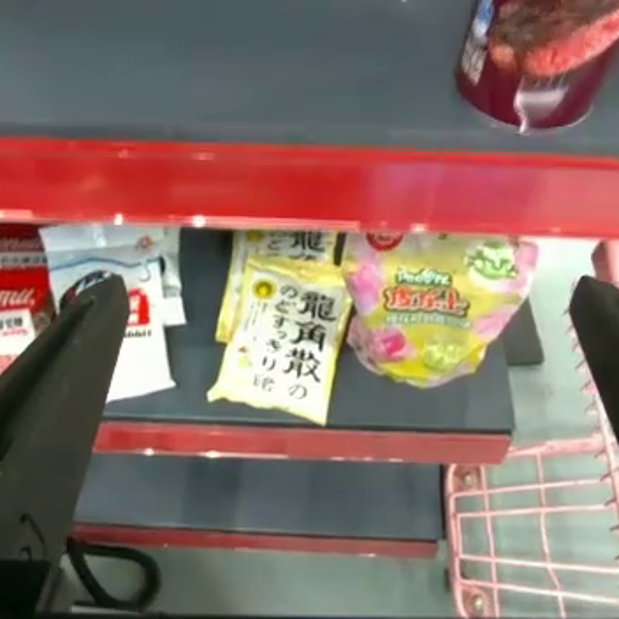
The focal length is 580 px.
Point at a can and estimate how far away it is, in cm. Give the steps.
Pixel: (540, 43)
Endpoints: (458, 66), (609, 66)
Span in pixels = 609 - 458 = 151 px
Actual span ~ 6.2 cm
Distance from the camera = focal length * actual span / span in pixels = 580 * 6.2 / 151 = 23.8 cm
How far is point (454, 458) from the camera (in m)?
0.65
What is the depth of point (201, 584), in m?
1.04
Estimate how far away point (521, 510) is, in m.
1.06
